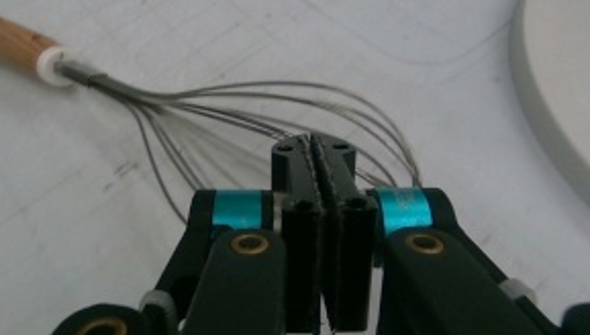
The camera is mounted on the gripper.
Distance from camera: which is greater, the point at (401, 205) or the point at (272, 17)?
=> the point at (272, 17)
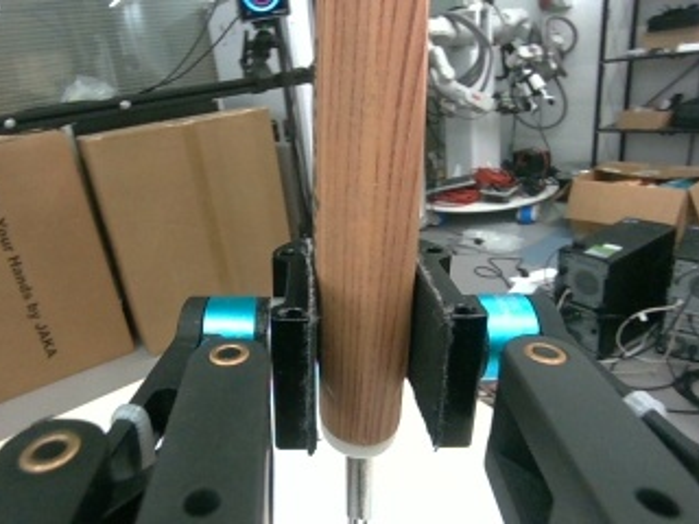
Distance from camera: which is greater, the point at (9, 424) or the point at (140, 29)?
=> the point at (140, 29)
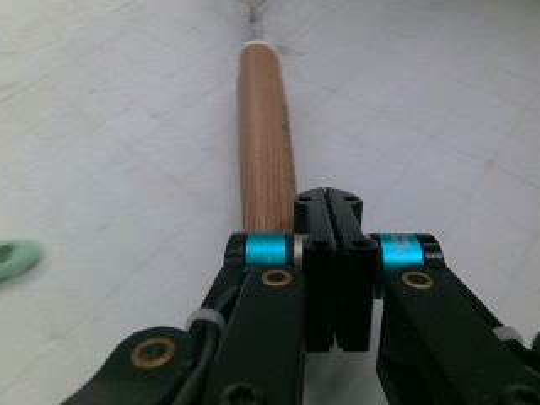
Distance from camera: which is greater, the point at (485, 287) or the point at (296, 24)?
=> the point at (296, 24)
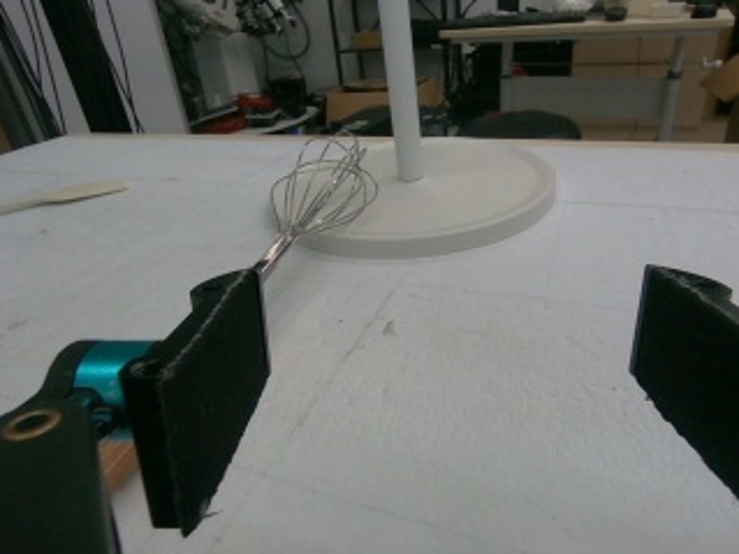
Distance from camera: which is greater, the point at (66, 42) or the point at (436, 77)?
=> the point at (436, 77)
